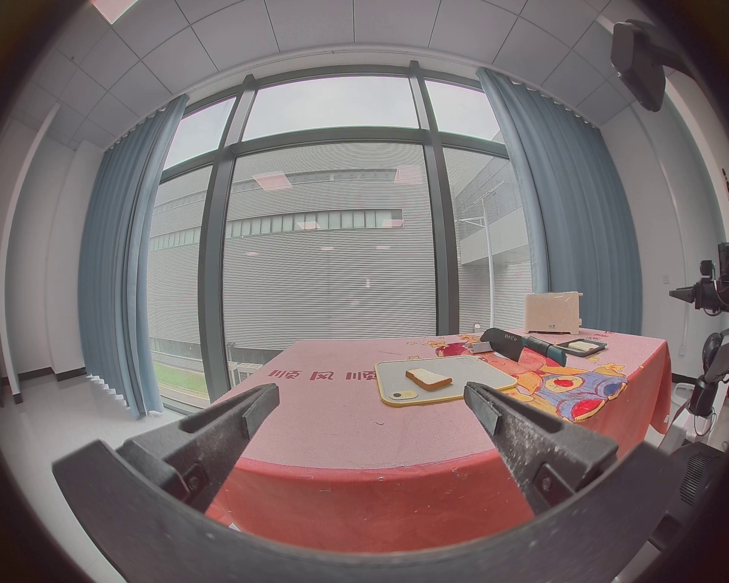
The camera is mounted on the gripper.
For pixel (481,194) versus pixel (457,407), the deeper object is pixel (481,194).
Seen from the camera, pixel (187,245) lies at a depth of 111.1 centimetres.
Measured from the camera, pixel (258,337) is 113.7 centimetres away.
Measured from the camera, pixel (435,246) is 114.0 centimetres away.
Seen from the camera, pixel (206,312) lies at a depth of 100.3 centimetres.
From the lens, pixel (367,248) is about 114.1 centimetres away.
